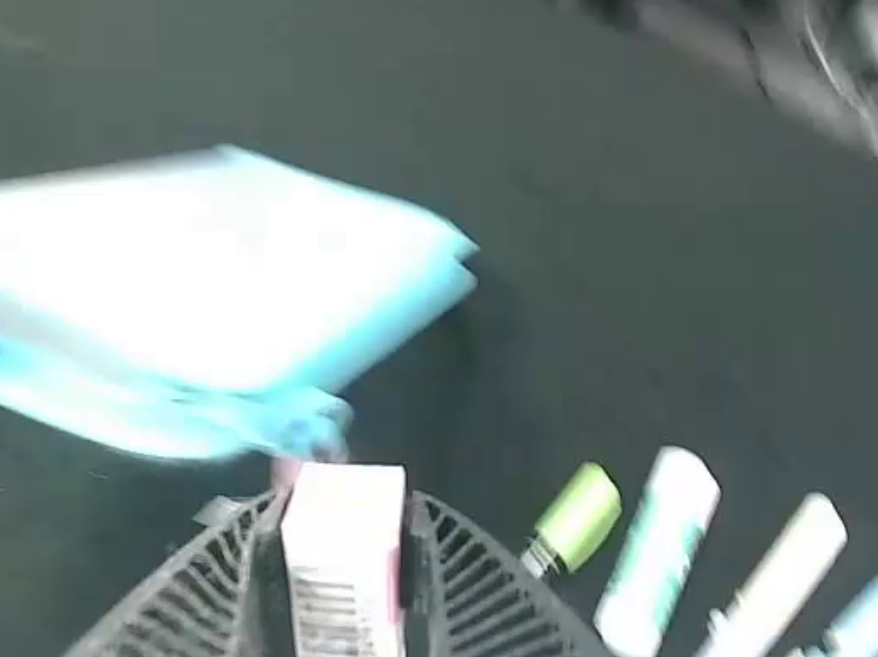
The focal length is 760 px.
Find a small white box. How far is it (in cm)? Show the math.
Pixel: (346, 619)
Edges: (292, 625), (403, 625)
Apparent size = 403 − 292 = 111 px
Real size ≈ 1.8 cm
Distance from the camera = focal length × real size / apparent size = 760 × 1.8 / 111 = 12.3 cm
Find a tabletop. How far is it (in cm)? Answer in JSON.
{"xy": [113, 123], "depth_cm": 37.9}
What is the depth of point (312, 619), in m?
0.124
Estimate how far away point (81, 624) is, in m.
0.292
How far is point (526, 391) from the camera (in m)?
0.343
